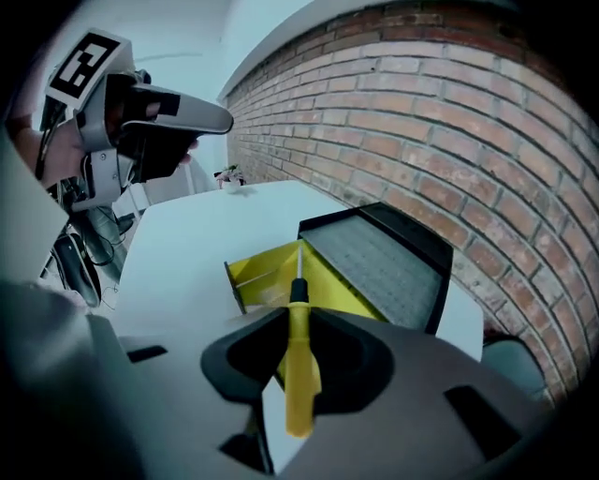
Out of the spot at (418,270) and the yellow screwdriver, which one is the farther away? If something is missing from the image, reply 'n/a'.
Answer:
the spot at (418,270)
